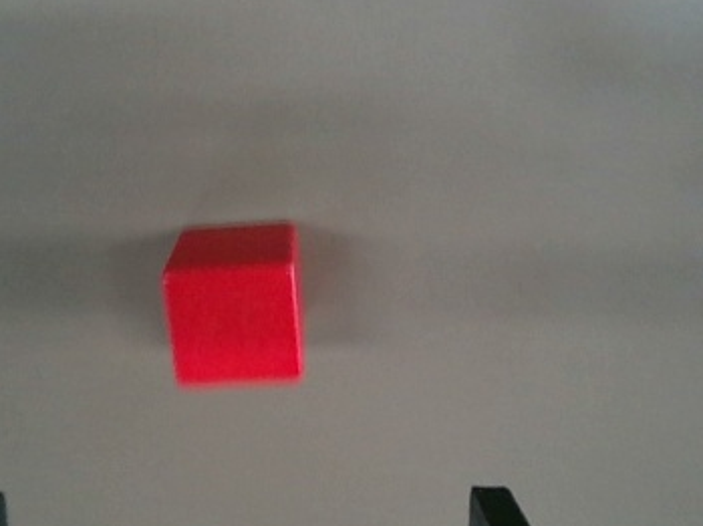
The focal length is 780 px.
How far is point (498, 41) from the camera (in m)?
0.304
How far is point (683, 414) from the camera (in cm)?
35.6
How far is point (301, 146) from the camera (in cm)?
31.9
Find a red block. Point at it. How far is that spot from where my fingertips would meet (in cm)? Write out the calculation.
Where the fingertips would meet: pixel (243, 505), depth ≈ 16.4 cm
Red block: pixel (232, 301), depth ≈ 29.2 cm
Forward = object depth − fingertip depth = 29.2 − 16.4 = 12.8 cm
Right of the fingertips ≈ -1.2 cm
Down from the fingertips ≈ -2.8 cm
Distance = √(forward² + right² + down²) = √(12.8² + (-1.2)² + (-2.8)²) = 13.2 cm
